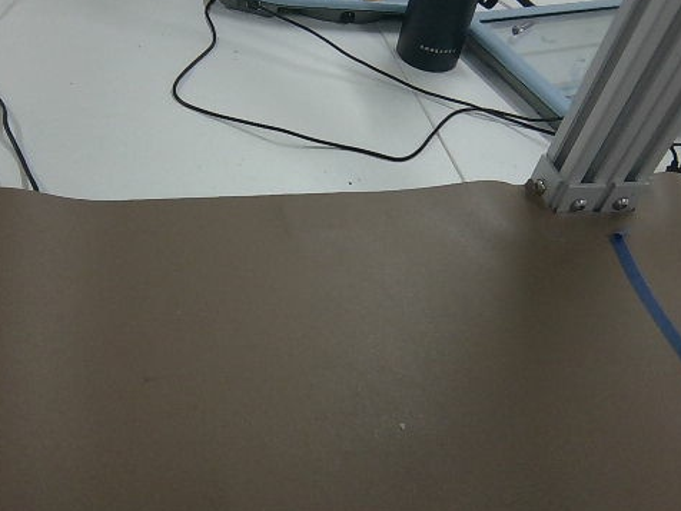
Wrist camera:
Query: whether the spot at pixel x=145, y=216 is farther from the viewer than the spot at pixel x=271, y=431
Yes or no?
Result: Yes
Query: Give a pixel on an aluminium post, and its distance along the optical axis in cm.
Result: x=647, y=56, 34.3 cm
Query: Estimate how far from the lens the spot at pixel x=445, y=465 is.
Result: 29.2 cm
